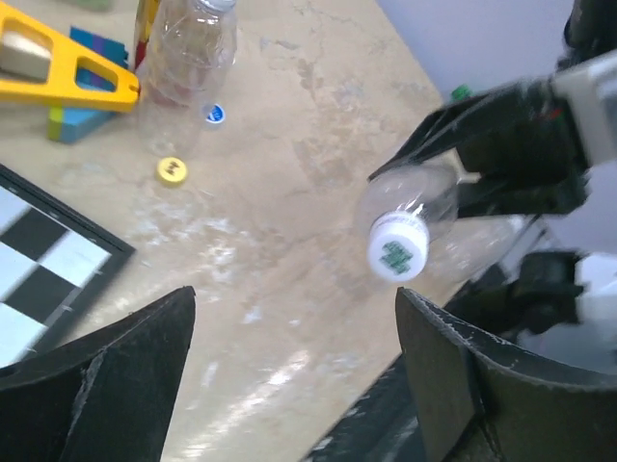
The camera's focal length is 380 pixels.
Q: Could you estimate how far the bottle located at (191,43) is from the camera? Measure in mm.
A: About 268 mm.
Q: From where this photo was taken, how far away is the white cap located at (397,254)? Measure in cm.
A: About 18.5 cm.
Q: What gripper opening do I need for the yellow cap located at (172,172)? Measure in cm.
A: About 2.9 cm.
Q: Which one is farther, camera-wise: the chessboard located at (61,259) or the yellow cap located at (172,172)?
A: The yellow cap.
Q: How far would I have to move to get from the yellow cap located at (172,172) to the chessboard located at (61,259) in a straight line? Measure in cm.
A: About 13.3 cm.
